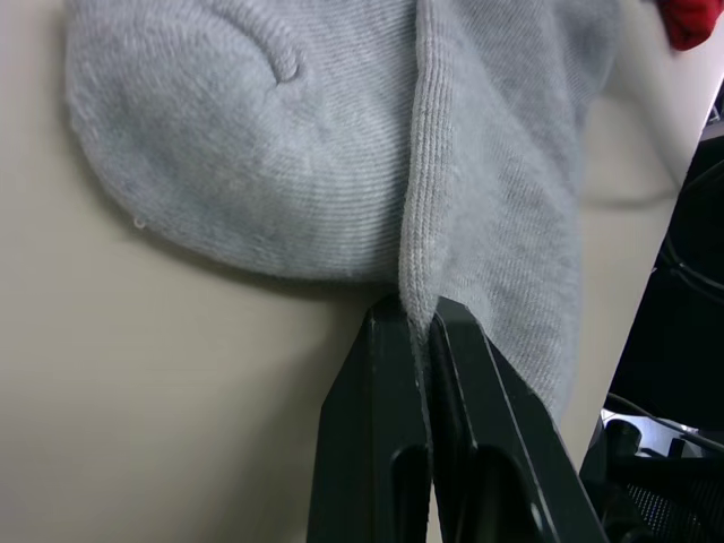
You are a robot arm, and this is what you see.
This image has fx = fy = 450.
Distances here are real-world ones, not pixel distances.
The distance from point (110, 397) to point (229, 235) is 0.033 metres.
Looking through the camera, point (63, 367) is about 0.069 metres away.
Point (229, 235) is at a depth of 0.077 metres.
Point (470, 234) lies at roughly 0.103 metres from the camera.
distance from point (63, 367) to point (431, 206) is roughly 0.067 metres
The distance separating point (470, 234) and point (44, 189) is roughly 0.082 metres.
In this image, the depth of point (110, 397) is roughly 0.072 metres.
From the viewpoint of this photo, point (78, 164) is 0.069 metres away.
